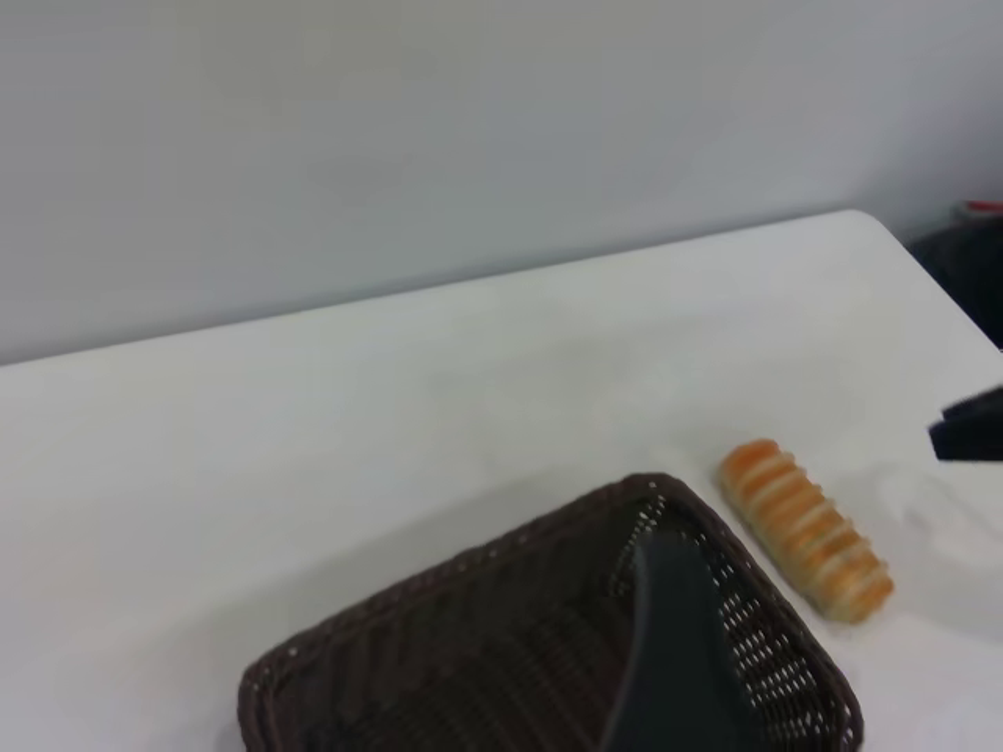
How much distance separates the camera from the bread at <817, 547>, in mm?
The bread at <817, 547> sits about 666 mm away.
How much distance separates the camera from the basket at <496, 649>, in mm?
The basket at <496, 649> sits about 587 mm away.
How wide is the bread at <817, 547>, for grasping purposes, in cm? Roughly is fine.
Something like 6 cm.
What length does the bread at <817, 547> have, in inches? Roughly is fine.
6 in.
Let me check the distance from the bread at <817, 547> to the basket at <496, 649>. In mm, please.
239 mm
